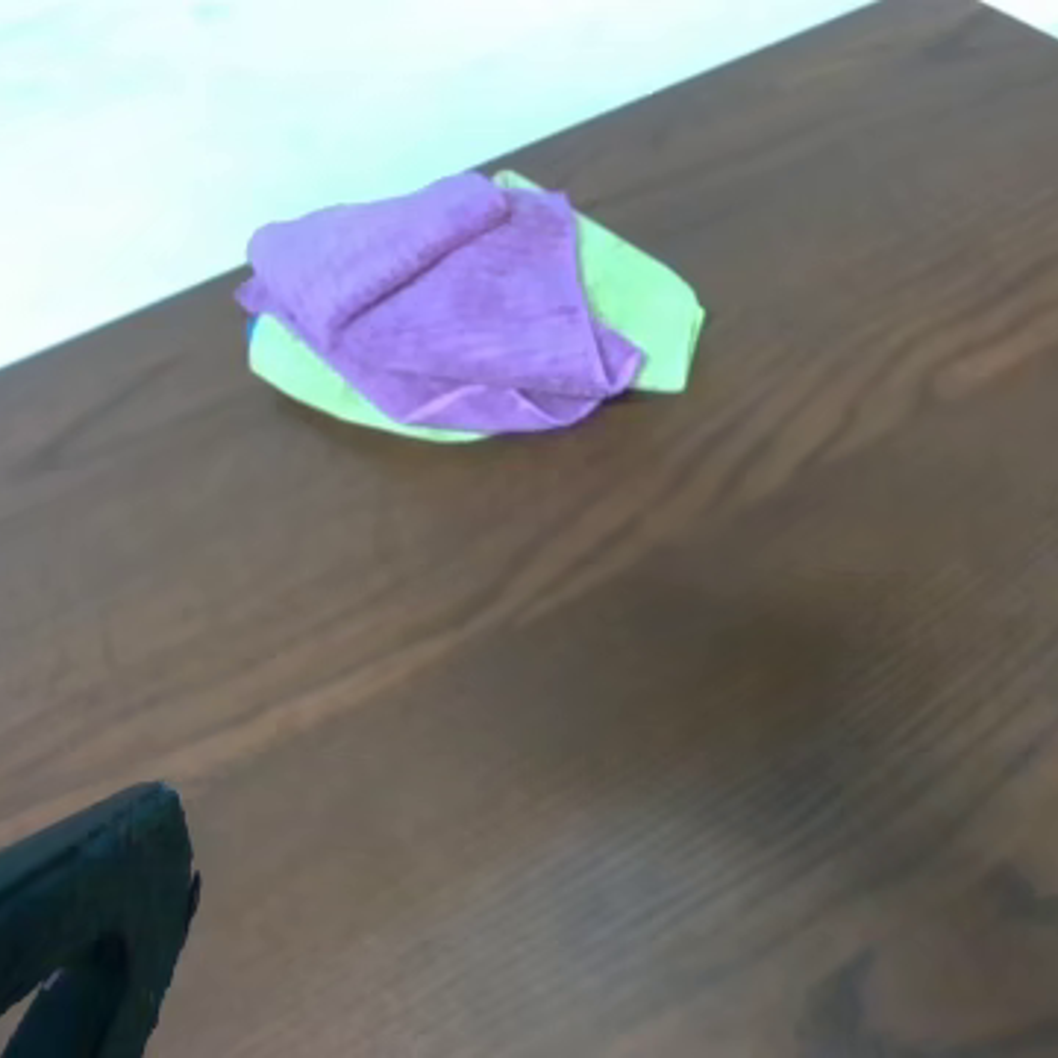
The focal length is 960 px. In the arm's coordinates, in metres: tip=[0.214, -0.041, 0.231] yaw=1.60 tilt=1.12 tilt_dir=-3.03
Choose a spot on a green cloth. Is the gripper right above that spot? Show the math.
Green cloth: at (642, 298)
Going straight down, the gripper lands: below the picture
Gap right in the picture ~ -0.039 m
Gap up in the picture ~ 0.363 m
Picture right, in the arm's axes = (cos(yaw), sin(yaw)) = (cos(1.60), sin(1.60)) = (-0.029, 1.000)
Picture up, in the arm's axes = (-sin(yaw), cos(yaw)) = (-1.000, -0.029)
Move = gap right * picture right + gap up * picture up = -0.039 * (-0.029, 1.000) + 0.363 * (-1.000, -0.029) = (-0.362, -0.050) m
New position = tip + move = (0.214, -0.041) + (-0.362, -0.050) = (-0.148, -0.091) m
Length of the move = sqrt((-0.362)**2 + (-0.050)**2) = 0.365 m
Lined up (within 0.02 m)? 0.365 >= 0.02, so no
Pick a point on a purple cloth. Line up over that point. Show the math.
Purple cloth: at (421, 283)
Going straight down, the gripper lands: below the picture
Gap right in the picture ~ -0.138 m
Gap up in the picture ~ 0.341 m
Picture right, in the arm's axes = (cos(yaw), sin(yaw)) = (cos(1.60), sin(1.60)) = (-0.029, 1.000)
Picture up, in the arm's axes = (-sin(yaw), cos(yaw)) = (-1.000, -0.029)
Move = gap right * picture right + gap up * picture up = -0.138 * (-0.029, 1.000) + 0.341 * (-1.000, -0.029) = (-0.337, -0.148) m
New position = tip + move = (0.214, -0.041) + (-0.337, -0.148) = (-0.123, -0.189) m
Length of the move = sqrt((-0.337)**2 + (-0.148)**2) = 0.368 m
Lined up before the move (within 0.02 m)? 0.368 >= 0.02, so no
